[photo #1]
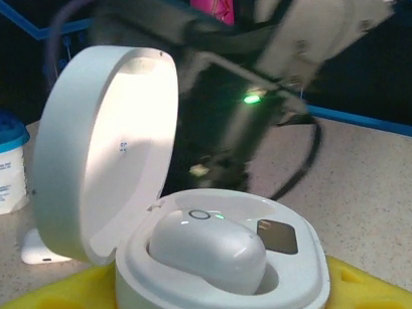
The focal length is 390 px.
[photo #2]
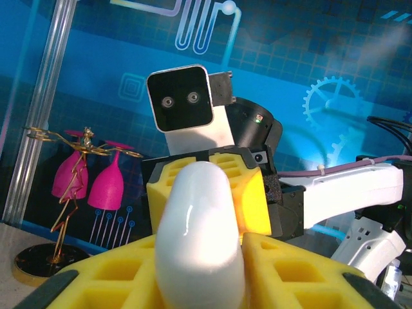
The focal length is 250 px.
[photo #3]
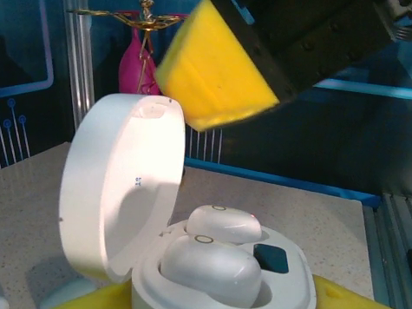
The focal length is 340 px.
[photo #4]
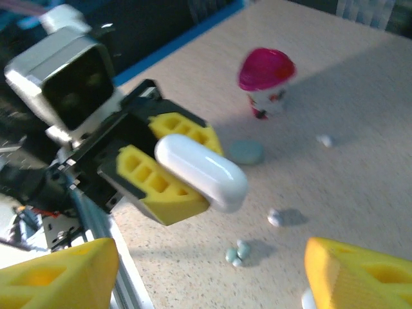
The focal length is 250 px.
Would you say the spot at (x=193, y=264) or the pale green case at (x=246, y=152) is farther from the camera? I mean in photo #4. the pale green case at (x=246, y=152)
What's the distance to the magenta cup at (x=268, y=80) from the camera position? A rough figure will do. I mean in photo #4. 42 centimeters
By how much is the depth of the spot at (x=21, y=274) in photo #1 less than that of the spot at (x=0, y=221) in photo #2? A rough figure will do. 34 centimeters
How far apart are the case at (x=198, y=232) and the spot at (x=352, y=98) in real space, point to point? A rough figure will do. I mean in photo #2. 73 centimeters
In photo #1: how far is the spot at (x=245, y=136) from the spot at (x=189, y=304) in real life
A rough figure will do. 18 centimeters
